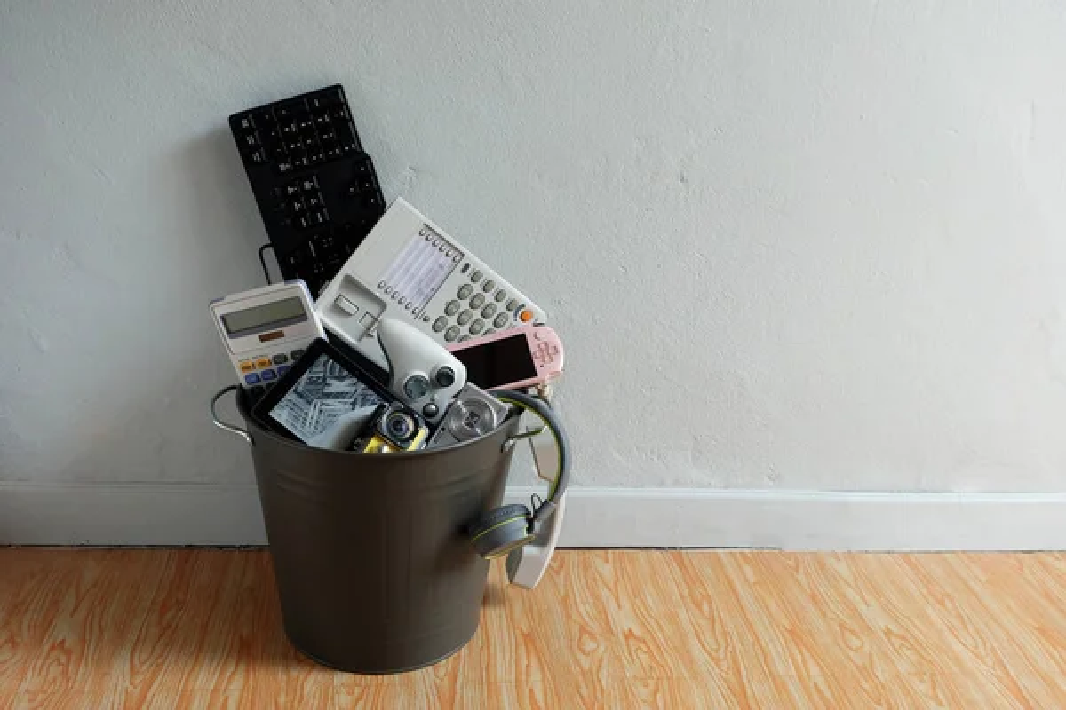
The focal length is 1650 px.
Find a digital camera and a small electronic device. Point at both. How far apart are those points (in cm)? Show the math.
Digital camera: at (469, 418), depth: about 183.9 cm
Small electronic device: at (418, 288), depth: about 191.4 cm
Gap in the image plane: about 16.1 cm
Depth gap = 191.4 - 183.9 = 7.5 cm
Total distance = sqrt(gap in the image plane^2 + depth gap^2) = sqrt(16.1^2 + 7.5^2) = 17.8 cm
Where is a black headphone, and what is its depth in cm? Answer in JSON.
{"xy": [517, 515], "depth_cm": 186.2}
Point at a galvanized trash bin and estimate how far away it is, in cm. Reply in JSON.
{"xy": [375, 544], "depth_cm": 183.5}
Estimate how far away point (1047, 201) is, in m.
2.089
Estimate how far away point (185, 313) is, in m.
2.039
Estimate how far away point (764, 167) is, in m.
2.040
